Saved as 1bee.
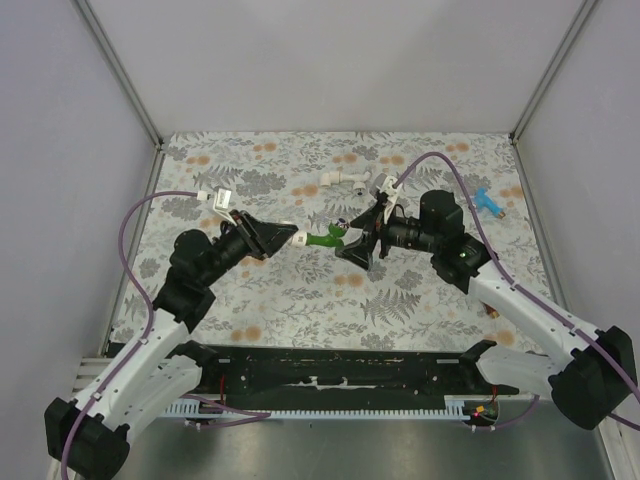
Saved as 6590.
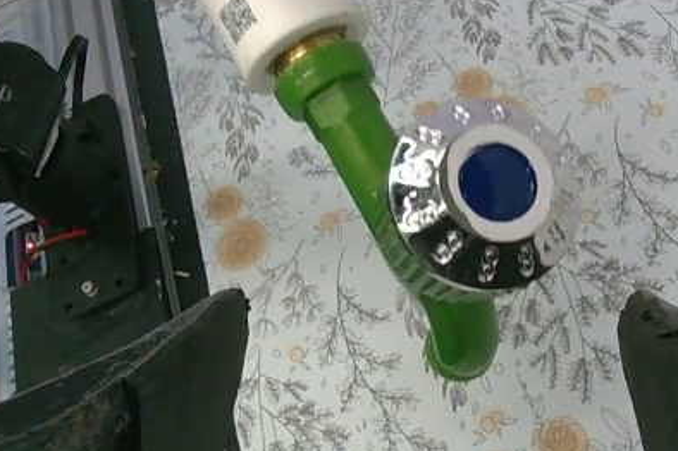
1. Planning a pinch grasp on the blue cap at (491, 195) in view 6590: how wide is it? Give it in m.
Approximately 0.017 m.
